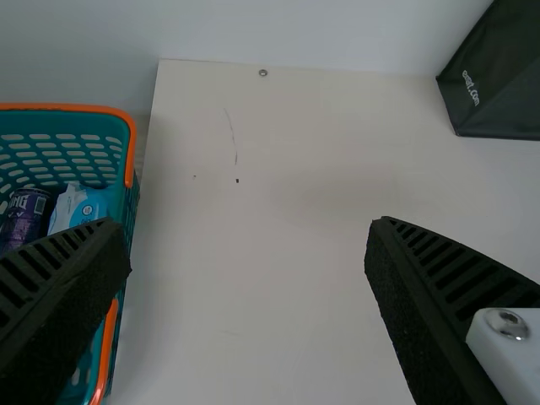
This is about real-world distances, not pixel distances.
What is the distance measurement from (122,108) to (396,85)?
0.502 metres

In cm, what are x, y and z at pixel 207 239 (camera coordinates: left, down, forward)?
(7.8, 5.2, 41.1)

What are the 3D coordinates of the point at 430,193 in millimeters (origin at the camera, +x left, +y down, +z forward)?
(-234, -6, 477)

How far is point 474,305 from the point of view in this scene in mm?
73

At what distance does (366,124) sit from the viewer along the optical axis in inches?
20.51

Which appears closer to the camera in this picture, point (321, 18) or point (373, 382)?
point (373, 382)

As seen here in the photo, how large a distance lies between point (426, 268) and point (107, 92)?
0.636 metres

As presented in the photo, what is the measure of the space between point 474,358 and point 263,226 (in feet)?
1.204

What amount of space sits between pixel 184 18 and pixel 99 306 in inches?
18.86

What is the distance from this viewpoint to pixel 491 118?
1.644 feet

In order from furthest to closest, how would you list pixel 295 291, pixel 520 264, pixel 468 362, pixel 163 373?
pixel 520 264 → pixel 295 291 → pixel 163 373 → pixel 468 362

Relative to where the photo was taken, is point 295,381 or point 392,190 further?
point 392,190

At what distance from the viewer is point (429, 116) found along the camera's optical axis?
54.3 cm

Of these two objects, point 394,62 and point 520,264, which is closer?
point 520,264

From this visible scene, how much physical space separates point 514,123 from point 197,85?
0.503 metres

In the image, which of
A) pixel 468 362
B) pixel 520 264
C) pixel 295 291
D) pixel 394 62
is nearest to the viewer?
pixel 468 362

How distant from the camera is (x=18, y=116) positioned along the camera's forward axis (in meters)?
0.418

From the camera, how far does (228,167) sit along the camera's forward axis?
18.06 inches

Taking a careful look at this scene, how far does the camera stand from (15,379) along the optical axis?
6.4cm

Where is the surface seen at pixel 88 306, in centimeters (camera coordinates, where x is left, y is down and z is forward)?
(5.0, 3.0, 9.0)

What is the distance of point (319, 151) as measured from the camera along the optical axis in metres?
0.488

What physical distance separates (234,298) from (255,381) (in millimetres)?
90

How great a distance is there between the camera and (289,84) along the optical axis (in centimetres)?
53.8
